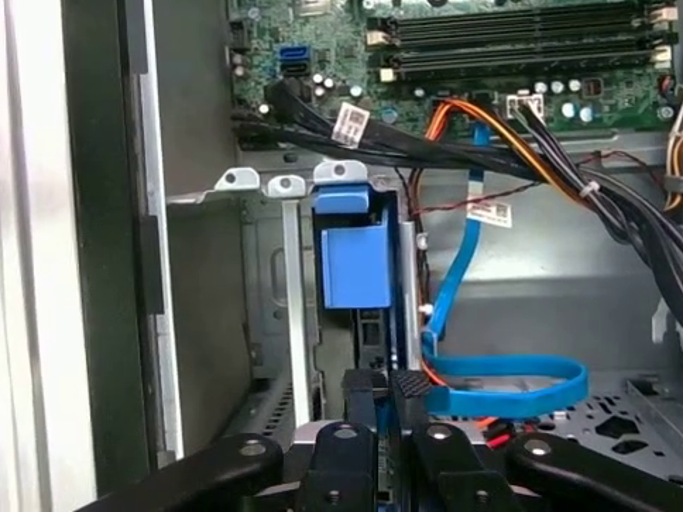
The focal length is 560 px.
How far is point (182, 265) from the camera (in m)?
0.24
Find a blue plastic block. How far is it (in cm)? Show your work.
Pixel: (354, 251)
Edge pixels: (353, 228), (358, 308)
Apparent size = √((358 - 353)² + (308 - 228)²) = 80 px
Physical size ≈ 2.6 cm
Depth = focal length · physical size / apparent size = 560 · 2.6 / 80 = 18.2 cm
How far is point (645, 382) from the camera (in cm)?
31.7
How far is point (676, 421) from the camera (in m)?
0.27
